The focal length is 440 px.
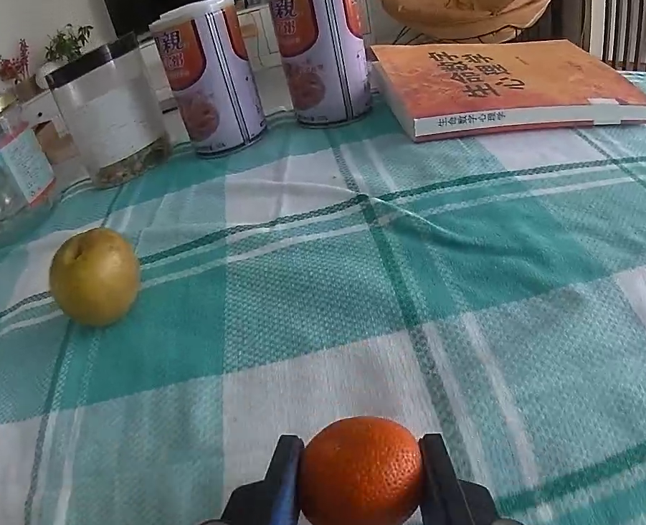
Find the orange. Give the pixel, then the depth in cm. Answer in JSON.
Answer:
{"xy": [361, 476], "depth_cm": 8.7}

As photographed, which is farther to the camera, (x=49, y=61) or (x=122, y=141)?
(x=49, y=61)

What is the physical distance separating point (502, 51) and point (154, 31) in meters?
0.286

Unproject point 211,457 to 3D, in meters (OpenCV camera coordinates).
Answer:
(-0.041, 0.067, 0.142)

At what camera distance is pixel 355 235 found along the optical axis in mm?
219

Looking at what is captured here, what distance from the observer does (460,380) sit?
0.475 feet

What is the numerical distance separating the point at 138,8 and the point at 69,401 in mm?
2718

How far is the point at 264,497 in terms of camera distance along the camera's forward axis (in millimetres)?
80

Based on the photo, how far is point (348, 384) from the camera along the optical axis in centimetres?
15.4

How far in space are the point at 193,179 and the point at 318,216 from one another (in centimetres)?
12.1

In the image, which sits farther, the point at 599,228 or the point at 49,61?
the point at 49,61

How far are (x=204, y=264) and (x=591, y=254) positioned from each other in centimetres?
19.2

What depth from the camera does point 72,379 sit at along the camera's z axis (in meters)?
0.186

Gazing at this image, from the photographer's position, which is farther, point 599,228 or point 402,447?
point 599,228

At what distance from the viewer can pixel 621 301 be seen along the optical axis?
15.3cm

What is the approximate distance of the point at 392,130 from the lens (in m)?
0.303

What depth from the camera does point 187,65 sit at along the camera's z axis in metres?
0.285

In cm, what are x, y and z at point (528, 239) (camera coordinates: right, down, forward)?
(9.6, -1.4, 19.3)
